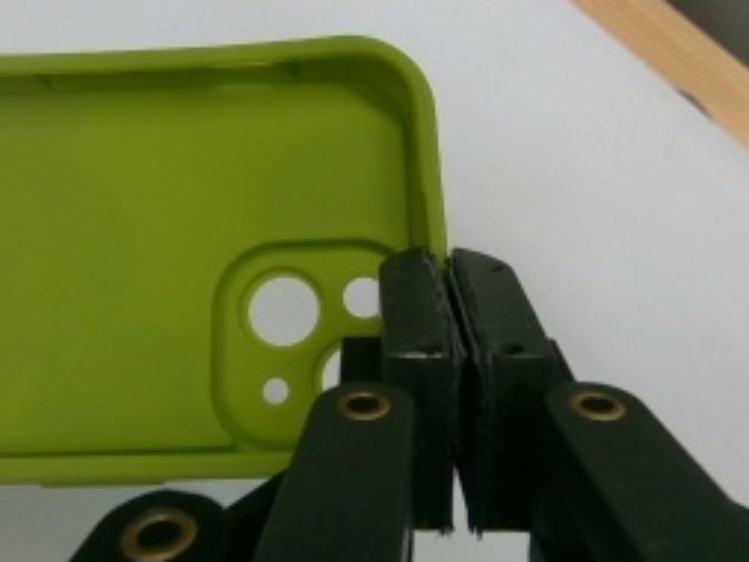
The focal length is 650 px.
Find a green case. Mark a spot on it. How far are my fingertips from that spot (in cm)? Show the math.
Where the fingertips would meet: at (434, 300), depth ≈ 11.2 cm
Green case: at (37, 214), depth ≈ 10.1 cm
Forward = object depth - fingertip depth = 10.1 - 11.2 = -1.1 cm
Right of the fingertips ≈ -6.4 cm
Down from the fingertips ≈ -1.4 cm
Total distance = sqrt(forward^2 + right^2 + down^2) = sqrt((-1.1)^2 + (-6.4)^2 + (-1.4)^2) = 6.6 cm
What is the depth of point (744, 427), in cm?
25.8
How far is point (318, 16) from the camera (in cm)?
28.4
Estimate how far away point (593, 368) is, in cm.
24.9
